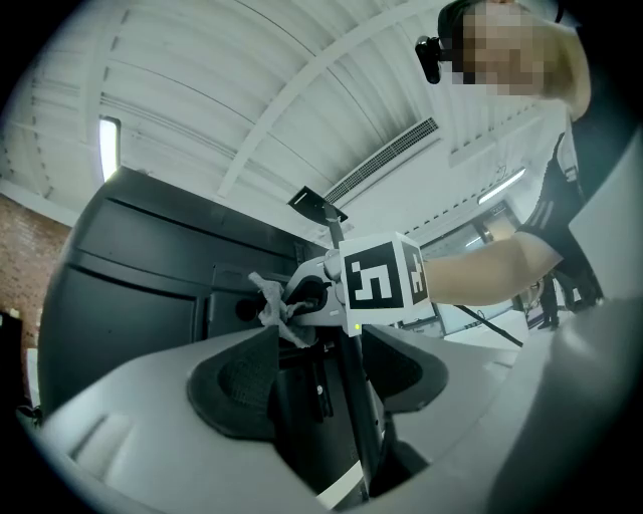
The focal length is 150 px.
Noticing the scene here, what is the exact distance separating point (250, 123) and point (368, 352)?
1640 millimetres

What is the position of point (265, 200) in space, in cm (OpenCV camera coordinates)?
(-69.9, -68.6, 183.1)

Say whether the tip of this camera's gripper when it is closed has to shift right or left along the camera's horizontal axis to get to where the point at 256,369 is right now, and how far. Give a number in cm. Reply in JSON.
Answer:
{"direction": "left", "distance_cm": 4.2}

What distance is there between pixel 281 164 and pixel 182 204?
145.1 centimetres

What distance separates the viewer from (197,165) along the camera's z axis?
1.169 m

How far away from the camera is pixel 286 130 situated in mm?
1142

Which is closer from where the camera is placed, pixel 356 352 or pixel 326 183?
pixel 356 352

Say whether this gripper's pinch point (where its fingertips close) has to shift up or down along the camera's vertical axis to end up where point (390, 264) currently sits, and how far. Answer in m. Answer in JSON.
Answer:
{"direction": "up", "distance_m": 0.044}

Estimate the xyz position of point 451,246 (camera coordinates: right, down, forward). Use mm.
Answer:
(3083, -165, 2915)

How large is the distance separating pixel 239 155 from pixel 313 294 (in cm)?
147.8

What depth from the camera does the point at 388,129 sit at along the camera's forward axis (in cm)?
122.7

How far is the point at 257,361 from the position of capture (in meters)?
0.069

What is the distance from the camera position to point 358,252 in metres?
0.151

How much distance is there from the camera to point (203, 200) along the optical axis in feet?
1.040

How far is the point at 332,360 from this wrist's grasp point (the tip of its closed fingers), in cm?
24.1

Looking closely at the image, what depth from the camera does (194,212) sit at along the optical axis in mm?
279

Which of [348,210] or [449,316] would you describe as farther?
[449,316]

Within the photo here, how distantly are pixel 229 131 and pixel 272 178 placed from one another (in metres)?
0.668

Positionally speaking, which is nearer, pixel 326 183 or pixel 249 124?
pixel 249 124

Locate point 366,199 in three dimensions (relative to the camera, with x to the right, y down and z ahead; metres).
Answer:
(0.537, -0.636, 1.680)

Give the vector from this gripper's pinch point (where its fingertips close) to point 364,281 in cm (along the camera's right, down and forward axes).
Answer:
(3.4, -2.7, 3.0)

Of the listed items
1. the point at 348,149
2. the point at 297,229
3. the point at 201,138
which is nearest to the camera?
the point at 201,138

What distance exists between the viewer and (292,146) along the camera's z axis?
129.0 centimetres

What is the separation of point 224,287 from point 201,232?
17.1 centimetres

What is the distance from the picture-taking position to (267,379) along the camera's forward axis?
0.249ft

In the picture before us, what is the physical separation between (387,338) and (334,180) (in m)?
1.930

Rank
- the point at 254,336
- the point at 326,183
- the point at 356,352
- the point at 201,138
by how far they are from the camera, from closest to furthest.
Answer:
the point at 254,336 → the point at 356,352 → the point at 201,138 → the point at 326,183
